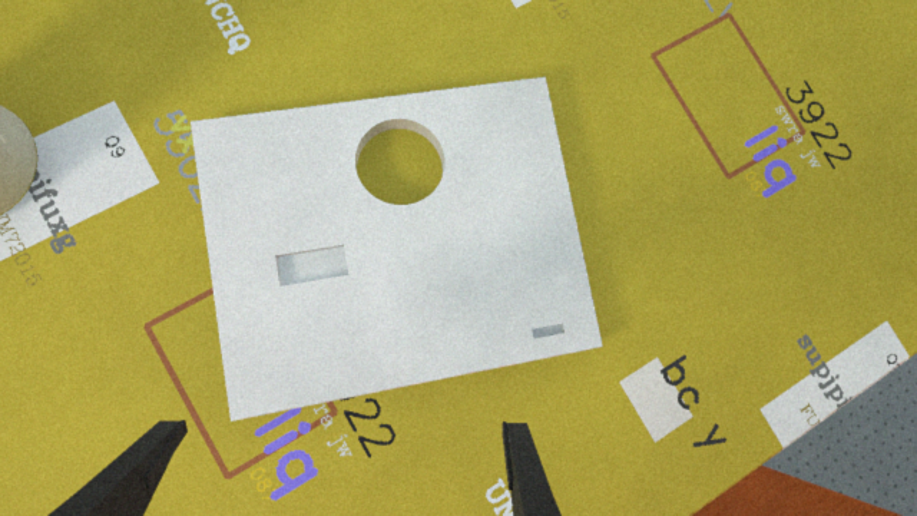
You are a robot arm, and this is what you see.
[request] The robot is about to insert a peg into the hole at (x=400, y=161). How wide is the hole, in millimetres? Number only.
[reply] 39
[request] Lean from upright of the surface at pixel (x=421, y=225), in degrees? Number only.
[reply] 90
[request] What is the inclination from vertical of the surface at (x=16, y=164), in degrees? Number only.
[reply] 0
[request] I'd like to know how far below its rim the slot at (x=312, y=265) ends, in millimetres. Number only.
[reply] 5
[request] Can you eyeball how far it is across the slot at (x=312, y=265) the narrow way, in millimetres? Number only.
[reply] 13
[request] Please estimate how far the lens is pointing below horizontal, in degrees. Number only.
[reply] 80
